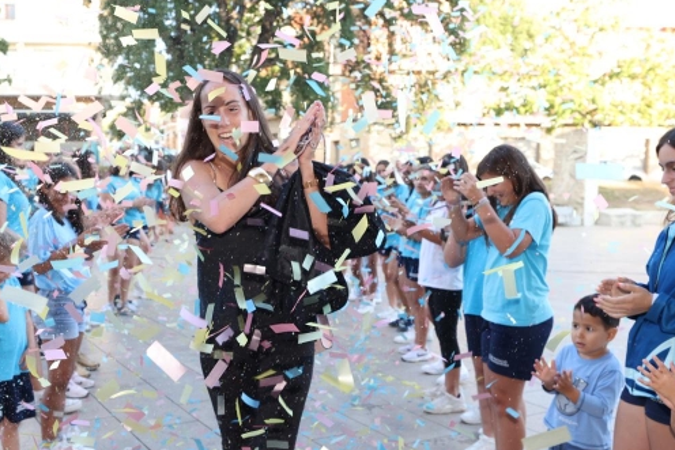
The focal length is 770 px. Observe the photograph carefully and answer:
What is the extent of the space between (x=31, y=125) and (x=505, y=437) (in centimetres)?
485

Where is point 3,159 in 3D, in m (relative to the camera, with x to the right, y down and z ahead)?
(-2.00, -0.39, 4.51)

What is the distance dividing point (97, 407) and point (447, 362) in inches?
94.6

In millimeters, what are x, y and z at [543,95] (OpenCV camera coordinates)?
(6785, -4255, 26431)

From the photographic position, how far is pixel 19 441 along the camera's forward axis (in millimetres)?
4122

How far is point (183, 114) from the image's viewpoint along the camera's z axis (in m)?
3.10

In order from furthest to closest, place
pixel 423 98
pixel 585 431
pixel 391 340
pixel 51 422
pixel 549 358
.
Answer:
pixel 423 98 → pixel 391 340 → pixel 549 358 → pixel 51 422 → pixel 585 431

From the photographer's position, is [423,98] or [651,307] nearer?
[651,307]

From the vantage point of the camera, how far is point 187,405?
506 cm

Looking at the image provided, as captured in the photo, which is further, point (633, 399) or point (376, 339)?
point (376, 339)

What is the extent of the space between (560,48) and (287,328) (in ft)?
97.6

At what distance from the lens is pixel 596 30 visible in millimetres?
30288

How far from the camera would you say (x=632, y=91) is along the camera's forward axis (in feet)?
110

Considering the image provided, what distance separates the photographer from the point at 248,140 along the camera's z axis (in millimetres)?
2821

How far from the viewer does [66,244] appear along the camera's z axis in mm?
4400

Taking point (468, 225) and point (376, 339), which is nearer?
point (468, 225)

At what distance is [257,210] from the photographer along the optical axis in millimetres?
2697

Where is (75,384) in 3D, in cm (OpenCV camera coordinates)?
(-189, 115, 539)

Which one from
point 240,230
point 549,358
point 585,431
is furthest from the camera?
point 549,358

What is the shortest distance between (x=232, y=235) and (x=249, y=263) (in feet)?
0.38

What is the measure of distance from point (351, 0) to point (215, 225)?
8.39 meters

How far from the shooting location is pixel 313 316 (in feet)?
9.03

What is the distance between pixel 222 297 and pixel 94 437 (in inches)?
92.5
